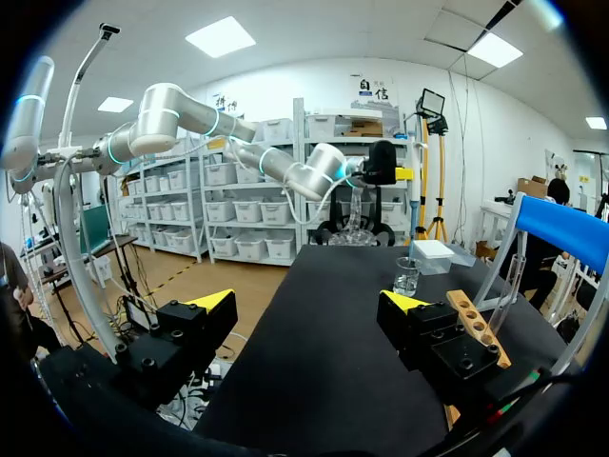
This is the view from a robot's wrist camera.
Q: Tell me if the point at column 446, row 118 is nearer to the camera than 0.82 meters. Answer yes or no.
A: No
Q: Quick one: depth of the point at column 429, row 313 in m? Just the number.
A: 0.07
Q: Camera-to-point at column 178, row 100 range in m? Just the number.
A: 0.37
